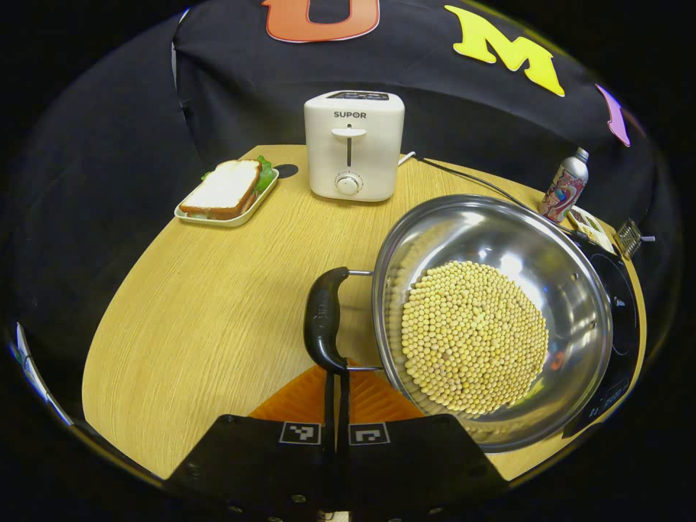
Of the spot at pixel [366, 135] and the spot at pixel [269, 109], which sits deeper in the scene? Answer in a sentence.
Of the spot at pixel [366, 135] and the spot at pixel [269, 109], the camera is farther from the spot at pixel [269, 109].
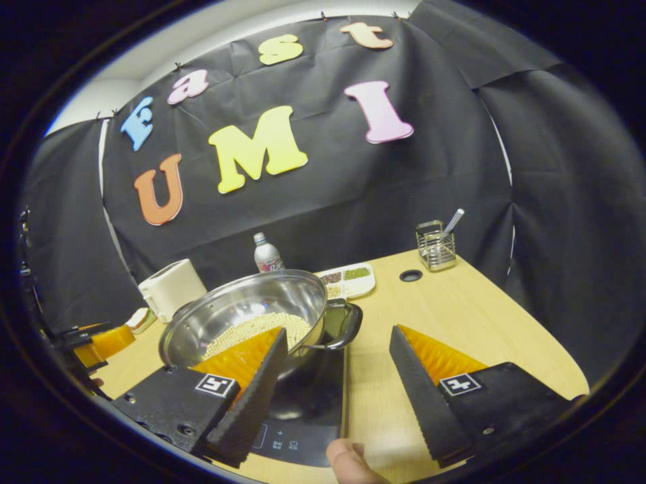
Of the spot at pixel [257, 351] and the spot at pixel [516, 297], which sits deeper in the scene? Answer in a sentence.
Of the spot at pixel [257, 351] and the spot at pixel [516, 297], the camera is farther from the spot at pixel [516, 297].
